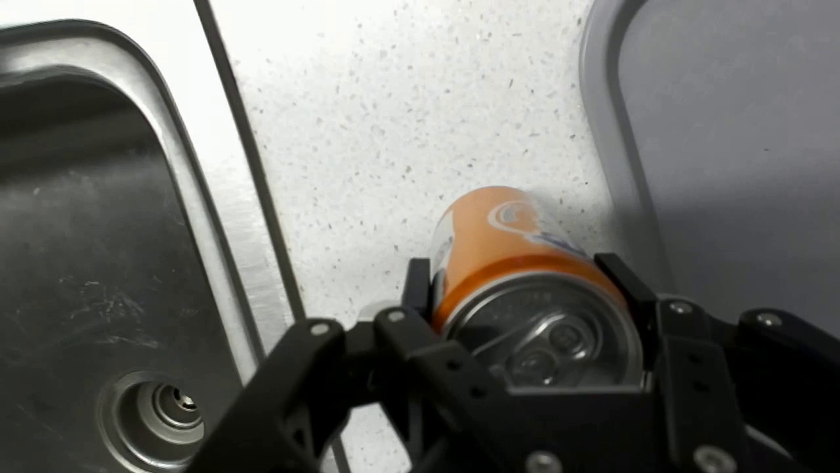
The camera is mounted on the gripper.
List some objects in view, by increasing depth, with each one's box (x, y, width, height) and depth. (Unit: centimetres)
- gray plastic tray: [580, 0, 260, 336], 22.4 cm
- stainless steel sink: [0, 0, 291, 473], 41.5 cm

